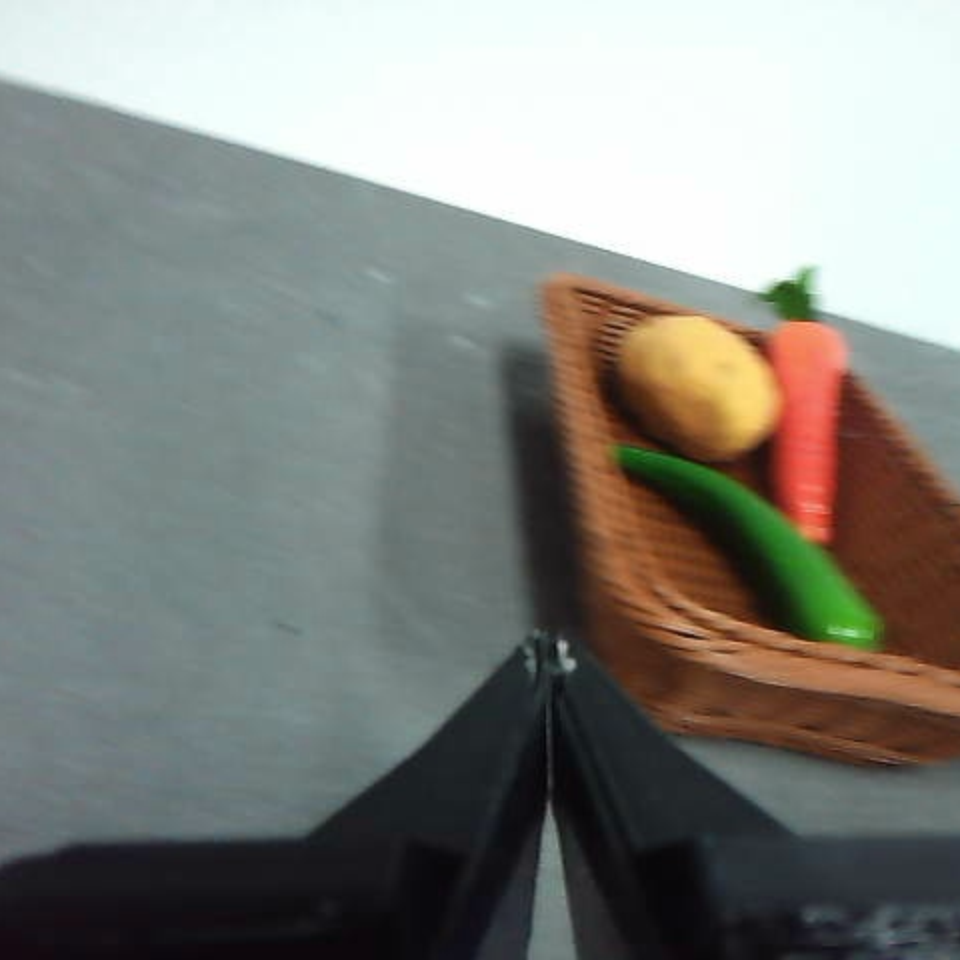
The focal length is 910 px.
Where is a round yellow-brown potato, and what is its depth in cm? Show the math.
Pixel: (697, 383)
Edges: (622, 335), (768, 433)
Size in pixels = sqrt((768 - 622)^2 + (433 - 335)^2) = 176 px
Actual size ≈ 8.7 cm
Depth = focal length * actual size / size in pixels = 910 * 8.7 / 176 = 45.0 cm
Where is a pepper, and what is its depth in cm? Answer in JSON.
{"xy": [753, 539], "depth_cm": 37.4}
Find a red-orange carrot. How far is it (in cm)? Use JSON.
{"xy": [811, 413], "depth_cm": 45.3}
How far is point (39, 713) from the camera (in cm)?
23.5
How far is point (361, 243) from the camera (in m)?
0.59
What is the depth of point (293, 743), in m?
0.25
